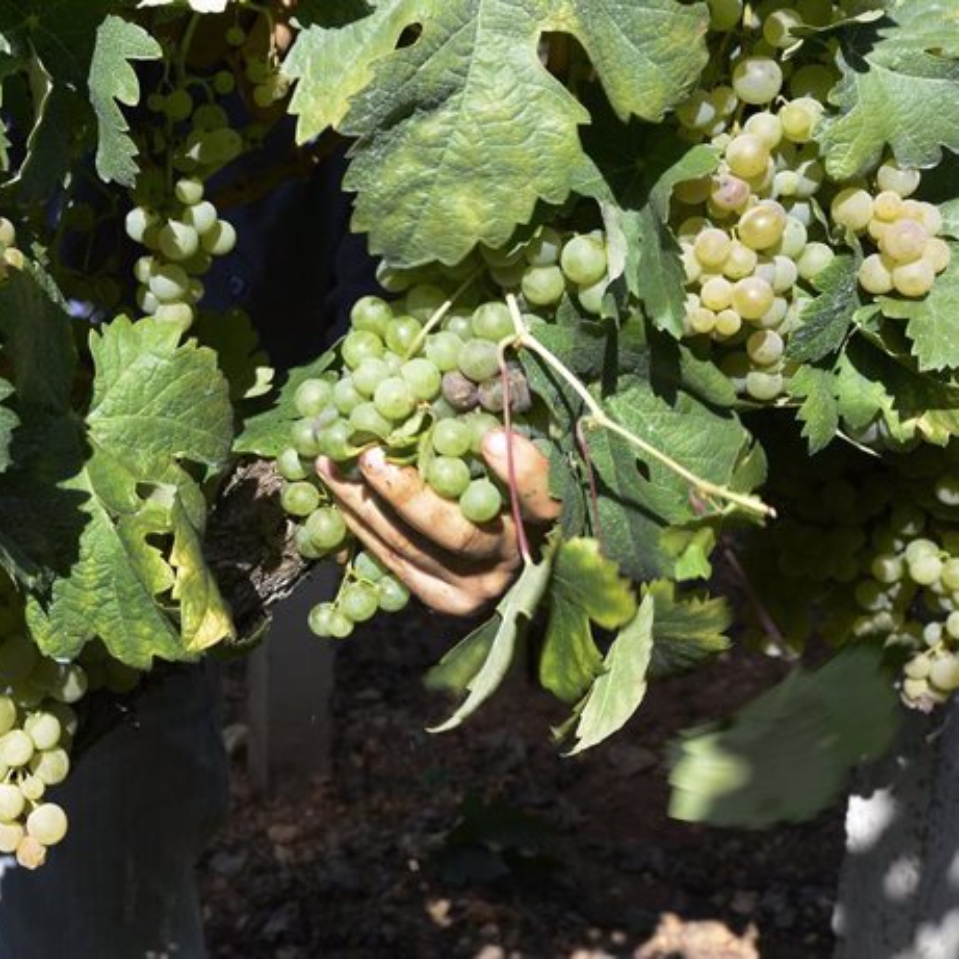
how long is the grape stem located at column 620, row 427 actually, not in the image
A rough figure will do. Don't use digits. Thirteen centimetres
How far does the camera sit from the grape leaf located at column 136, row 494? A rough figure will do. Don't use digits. Ninety-nine centimetres
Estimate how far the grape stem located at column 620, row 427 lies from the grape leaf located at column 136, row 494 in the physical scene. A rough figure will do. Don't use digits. Twenty centimetres
